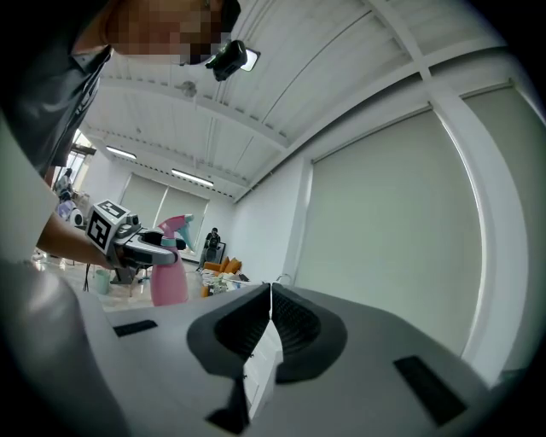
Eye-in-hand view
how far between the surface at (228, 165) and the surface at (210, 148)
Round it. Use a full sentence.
The actual distance between the surface at (228, 165) and the surface at (210, 148) is close to 58 cm.

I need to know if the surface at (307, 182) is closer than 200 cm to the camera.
yes

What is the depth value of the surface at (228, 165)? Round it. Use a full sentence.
The distance from the camera to the surface at (228, 165) comes out to 275 cm.

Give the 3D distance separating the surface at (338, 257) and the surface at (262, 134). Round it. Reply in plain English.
Straight-line distance, the surface at (338, 257) to the surface at (262, 134): 171 cm.

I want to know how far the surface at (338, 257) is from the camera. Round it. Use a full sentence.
The surface at (338, 257) lies at roughly 101 cm from the camera.

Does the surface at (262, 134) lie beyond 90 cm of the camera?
yes

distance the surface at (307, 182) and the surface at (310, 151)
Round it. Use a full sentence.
Measured in 3D, the distance from the surface at (307, 182) to the surface at (310, 151) is 43 cm.

